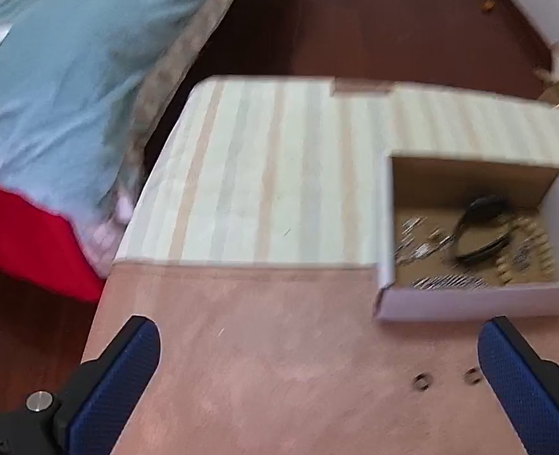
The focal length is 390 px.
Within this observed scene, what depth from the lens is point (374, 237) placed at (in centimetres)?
34.8

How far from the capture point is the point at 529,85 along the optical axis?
1.11 metres

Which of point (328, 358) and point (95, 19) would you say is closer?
point (328, 358)

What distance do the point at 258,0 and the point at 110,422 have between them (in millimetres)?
1827

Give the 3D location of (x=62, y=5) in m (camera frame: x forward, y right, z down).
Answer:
(0.391, -0.295, -0.283)

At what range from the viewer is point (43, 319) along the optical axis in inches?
32.34

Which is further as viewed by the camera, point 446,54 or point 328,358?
point 446,54

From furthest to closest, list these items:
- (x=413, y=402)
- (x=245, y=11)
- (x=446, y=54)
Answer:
(x=245, y=11) > (x=446, y=54) > (x=413, y=402)

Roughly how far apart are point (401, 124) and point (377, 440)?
0.33 metres

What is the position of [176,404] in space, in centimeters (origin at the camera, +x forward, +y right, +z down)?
(28.5, -8.5, 14.3)

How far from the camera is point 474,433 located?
24.3cm

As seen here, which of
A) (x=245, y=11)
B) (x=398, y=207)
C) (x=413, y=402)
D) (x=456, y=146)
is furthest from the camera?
(x=245, y=11)

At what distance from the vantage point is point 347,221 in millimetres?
360

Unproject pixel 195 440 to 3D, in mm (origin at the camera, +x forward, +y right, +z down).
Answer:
(268, -69, 167)

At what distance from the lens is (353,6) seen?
146.1 cm

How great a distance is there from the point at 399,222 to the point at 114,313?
0.916 ft

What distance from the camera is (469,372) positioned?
27.1 centimetres

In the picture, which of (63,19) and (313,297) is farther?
(63,19)

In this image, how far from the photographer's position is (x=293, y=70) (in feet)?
4.02

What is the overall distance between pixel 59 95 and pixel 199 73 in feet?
3.27

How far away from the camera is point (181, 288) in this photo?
340 millimetres

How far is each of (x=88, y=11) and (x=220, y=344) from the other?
1.378 ft

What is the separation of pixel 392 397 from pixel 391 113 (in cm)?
31.6
